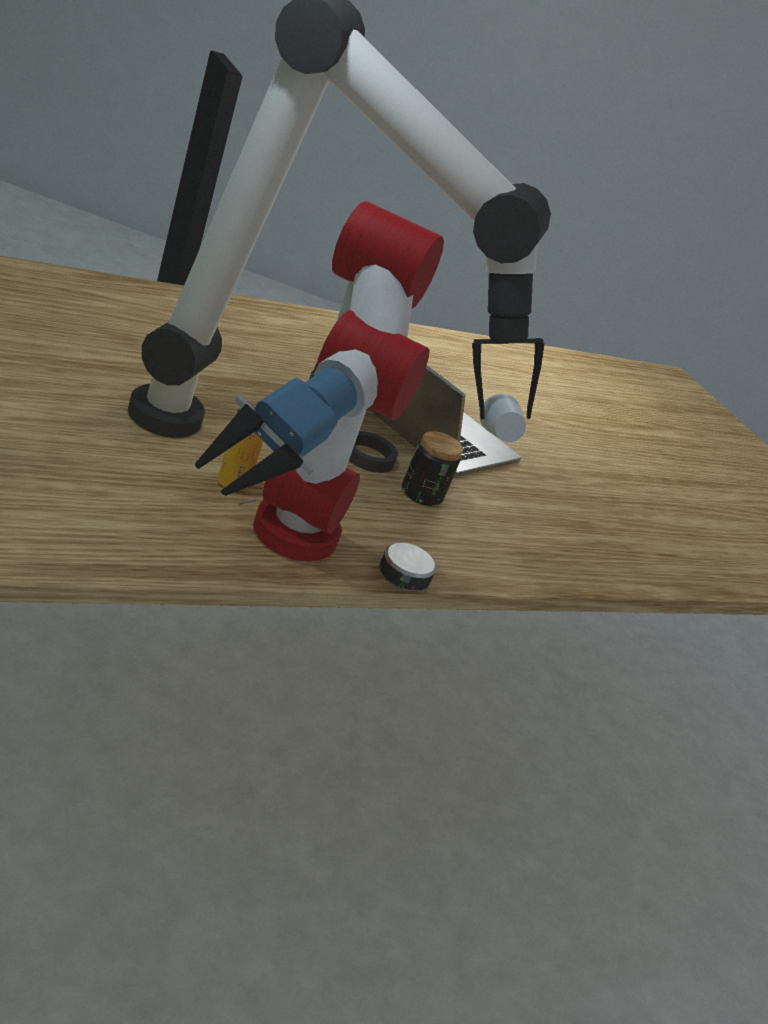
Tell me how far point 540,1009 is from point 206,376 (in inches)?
55.49

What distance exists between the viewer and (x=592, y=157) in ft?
14.401

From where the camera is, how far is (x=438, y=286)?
4.742 m

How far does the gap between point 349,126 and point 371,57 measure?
10.457ft

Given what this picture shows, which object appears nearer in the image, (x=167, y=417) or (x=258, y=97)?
(x=167, y=417)

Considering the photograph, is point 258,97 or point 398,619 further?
point 258,97

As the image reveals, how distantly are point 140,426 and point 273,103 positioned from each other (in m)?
0.568

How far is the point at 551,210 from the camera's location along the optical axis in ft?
14.821

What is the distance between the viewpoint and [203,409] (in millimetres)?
1780

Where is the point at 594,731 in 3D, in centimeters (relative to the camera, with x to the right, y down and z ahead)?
(57.9, 60.3, 285.1)

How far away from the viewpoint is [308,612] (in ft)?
9.401

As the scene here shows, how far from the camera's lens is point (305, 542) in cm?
155.1

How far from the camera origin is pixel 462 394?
1800 millimetres

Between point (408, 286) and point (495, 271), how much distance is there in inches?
9.64

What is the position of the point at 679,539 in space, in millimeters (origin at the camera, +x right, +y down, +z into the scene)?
(584, 54, 2051)

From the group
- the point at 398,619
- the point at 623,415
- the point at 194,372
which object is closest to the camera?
the point at 194,372

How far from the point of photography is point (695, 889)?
8.144ft

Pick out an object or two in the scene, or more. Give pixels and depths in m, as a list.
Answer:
- cup (504, 418): 1.558 m
- can (407, 567): 1.586 m
